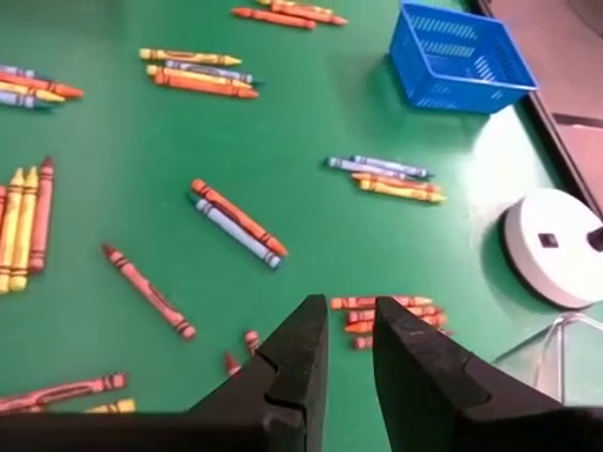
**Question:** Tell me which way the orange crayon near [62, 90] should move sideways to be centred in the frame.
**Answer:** right

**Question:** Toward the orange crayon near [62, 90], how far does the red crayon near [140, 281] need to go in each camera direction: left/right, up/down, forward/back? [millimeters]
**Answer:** left by 80 mm, up by 147 mm and forward by 48 mm

